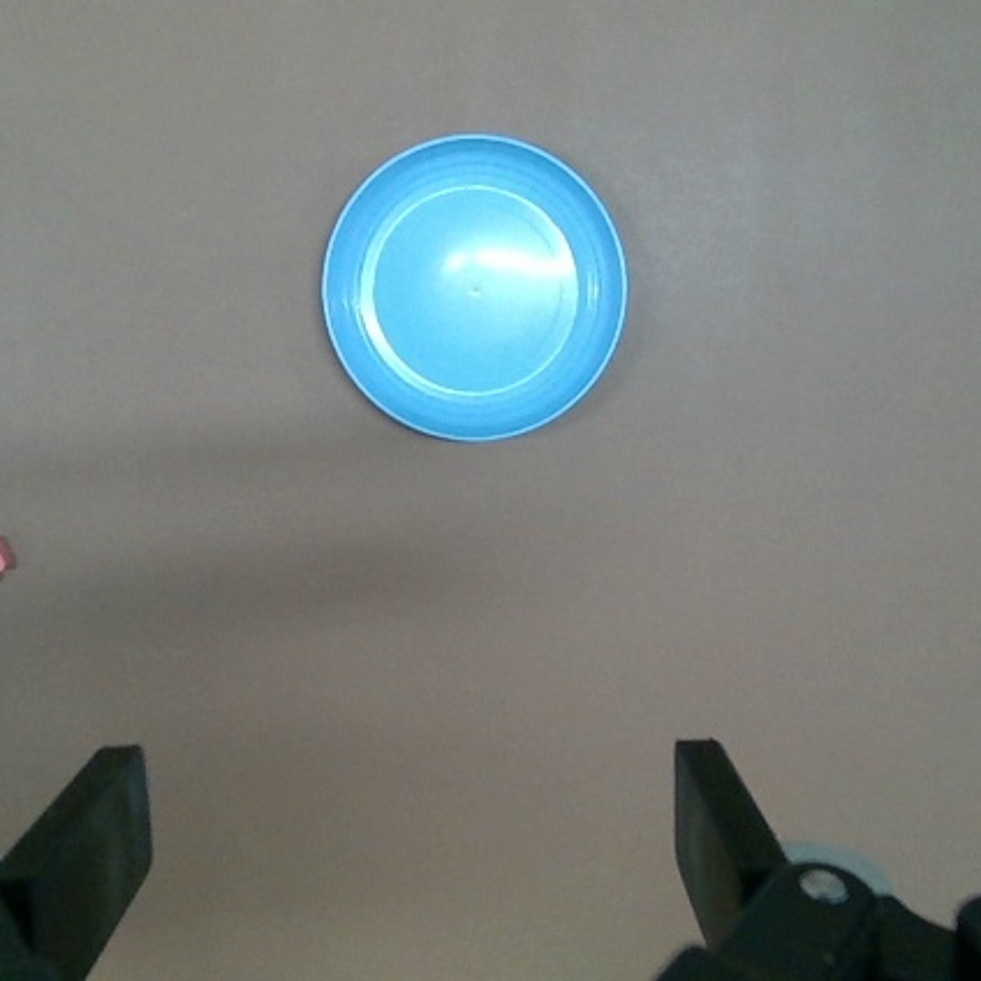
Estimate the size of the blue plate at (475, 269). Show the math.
True span ~ 19.7 cm
Opposite edges: (367, 181), (581, 395)
Span in pixels = sqrt((581 - 367)**2 + (395 - 181)**2) = 303 px
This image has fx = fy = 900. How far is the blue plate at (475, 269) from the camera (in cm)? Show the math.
Distance from the camera = focal length * true span / span in pixels = 900 * 19.7 / 303 = 58.5 cm
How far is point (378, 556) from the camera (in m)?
0.63
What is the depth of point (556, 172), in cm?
57.8
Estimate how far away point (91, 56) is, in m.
0.59
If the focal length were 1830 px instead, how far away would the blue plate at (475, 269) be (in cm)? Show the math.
Distance from the camera = focal length * true span / span in pixels = 1830 * 19.7 / 303 = 119.0 cm
